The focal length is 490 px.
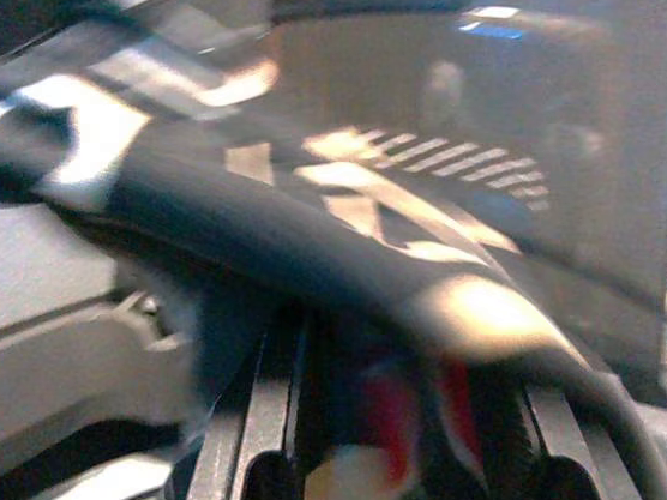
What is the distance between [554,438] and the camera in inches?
2.66

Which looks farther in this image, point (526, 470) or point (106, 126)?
point (106, 126)

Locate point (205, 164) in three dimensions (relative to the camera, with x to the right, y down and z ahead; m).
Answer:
(-0.023, -0.015, 0.086)

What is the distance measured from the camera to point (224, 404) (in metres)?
0.072

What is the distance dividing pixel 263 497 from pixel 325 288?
0.031 meters

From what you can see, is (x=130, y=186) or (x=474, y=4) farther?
(x=474, y=4)

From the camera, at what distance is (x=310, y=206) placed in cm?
8.2

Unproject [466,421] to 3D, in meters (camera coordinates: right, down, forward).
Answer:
(0.022, 0.029, 0.082)

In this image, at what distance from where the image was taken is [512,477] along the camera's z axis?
72 millimetres

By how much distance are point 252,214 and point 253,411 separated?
3.1cm

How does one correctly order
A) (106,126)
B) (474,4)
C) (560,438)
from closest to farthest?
1. (560,438)
2. (106,126)
3. (474,4)

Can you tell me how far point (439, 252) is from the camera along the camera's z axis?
0.262ft

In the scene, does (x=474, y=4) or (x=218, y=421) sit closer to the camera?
(x=218, y=421)

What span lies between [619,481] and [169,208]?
7.8cm

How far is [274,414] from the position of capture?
2.76 inches

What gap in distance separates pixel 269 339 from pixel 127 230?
0.112 ft

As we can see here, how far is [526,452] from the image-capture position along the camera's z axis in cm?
6.9

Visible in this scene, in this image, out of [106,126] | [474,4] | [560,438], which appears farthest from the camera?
[474,4]

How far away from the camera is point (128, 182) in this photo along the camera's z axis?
0.275 feet

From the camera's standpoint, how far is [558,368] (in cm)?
7.3

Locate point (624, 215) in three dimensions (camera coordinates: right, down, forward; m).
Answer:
(0.179, -0.021, 0.296)

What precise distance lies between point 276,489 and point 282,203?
44 mm
